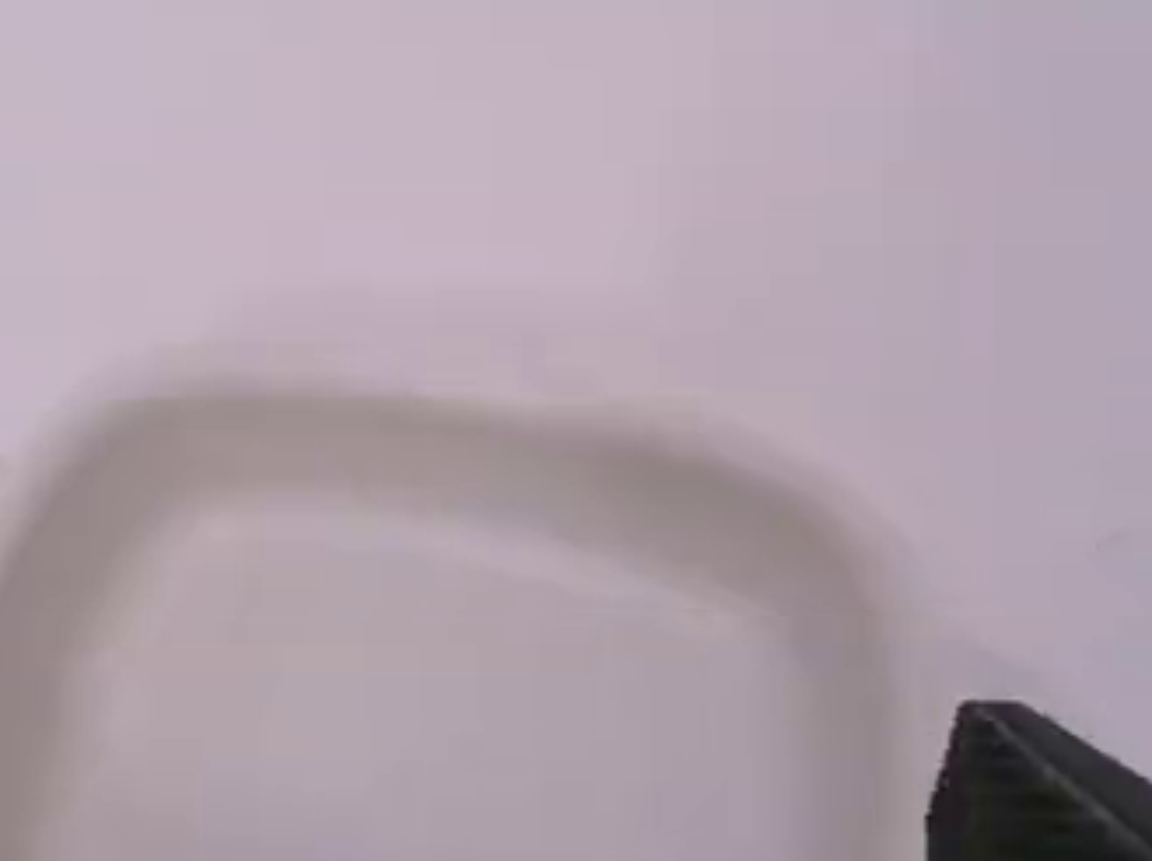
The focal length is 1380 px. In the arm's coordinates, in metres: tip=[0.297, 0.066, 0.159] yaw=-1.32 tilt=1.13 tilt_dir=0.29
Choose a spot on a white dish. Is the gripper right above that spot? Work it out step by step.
White dish: pixel (407, 733)
Where the gripper would land: below the picture
Gap right in the picture ≈ -0.010 m
Gap up in the picture ≈ 0.078 m
Picture right, in the arm's axes = (cos(yaw), sin(yaw)) = (cos(-1.32), sin(-1.32)) = (0.248, -0.969)
Picture up, in the arm's axes = (-sin(yaw), cos(yaw)) = (0.969, 0.248)
Move = gap right · picture right + gap up · picture up = -0.010 · (0.248, -0.969) + 0.078 · (0.969, 0.248) = (0.073, 0.029) m
New position = tip + move = (0.297, 0.066) + (0.073, 0.029) = (0.370, 0.095) m
Distance to move = √(0.073² + 0.029²) = 0.079 m
Lined up (within 0.02 m)? 0.079 ≥ 0.02, so no
